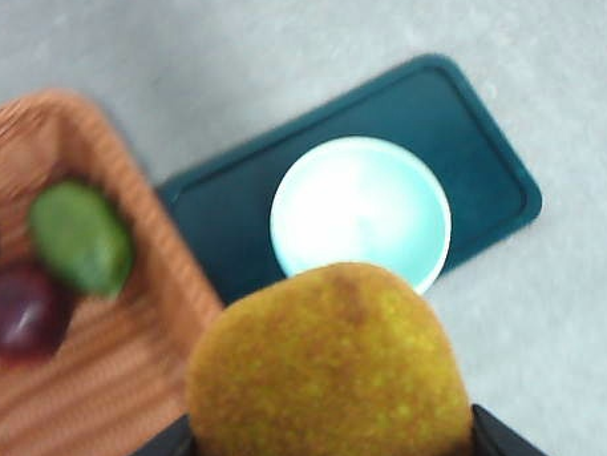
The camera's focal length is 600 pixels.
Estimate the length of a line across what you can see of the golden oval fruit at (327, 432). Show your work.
Physical size ≈ 4.9 cm
Opposite edges: (195, 439), (472, 426)
Size in pixels = √((472 − 195)² + (439 − 426)²) = 277 px
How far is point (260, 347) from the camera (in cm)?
10.2
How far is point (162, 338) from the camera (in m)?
0.421
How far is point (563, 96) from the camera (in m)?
0.511
